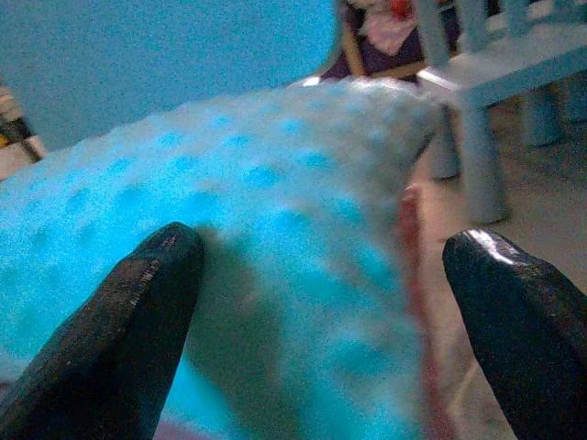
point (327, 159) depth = 13.0cm.
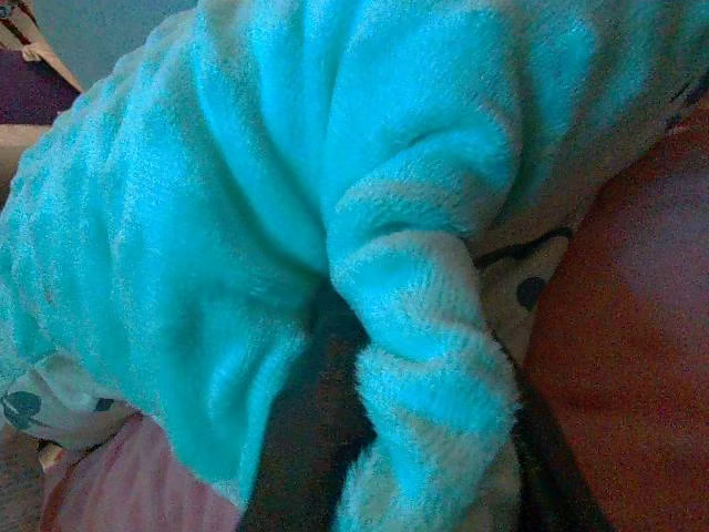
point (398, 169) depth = 6.8cm.
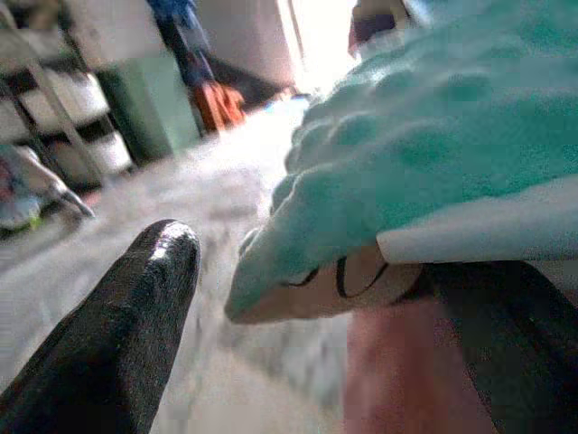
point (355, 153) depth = 9.3cm.
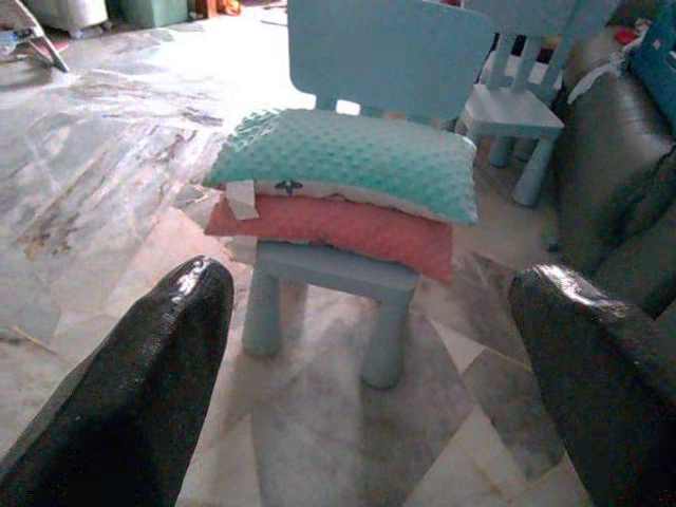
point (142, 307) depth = 7.3cm.
